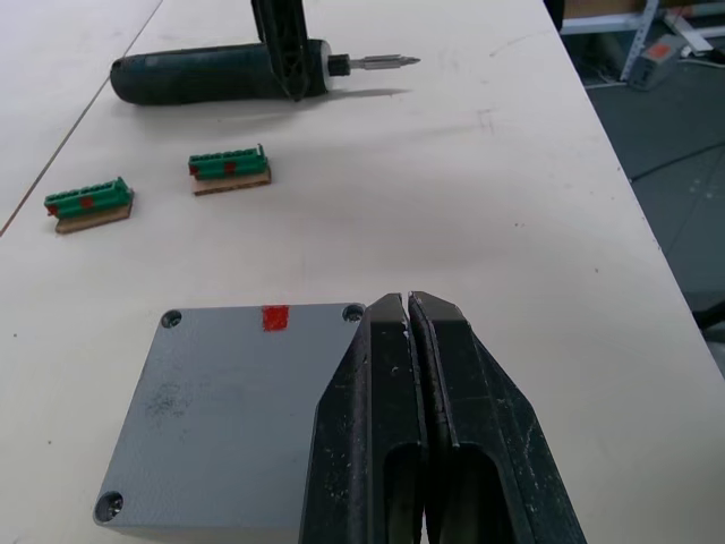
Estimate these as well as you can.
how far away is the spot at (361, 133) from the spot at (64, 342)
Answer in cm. 21.5 centimeters.
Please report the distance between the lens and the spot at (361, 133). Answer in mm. 304 millimeters.
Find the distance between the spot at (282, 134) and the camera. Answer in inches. 12.2 inches.
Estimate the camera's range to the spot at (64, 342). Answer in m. 0.221 meters.
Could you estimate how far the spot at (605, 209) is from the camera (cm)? 24.7 centimeters.
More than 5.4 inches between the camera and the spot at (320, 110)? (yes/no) Yes.
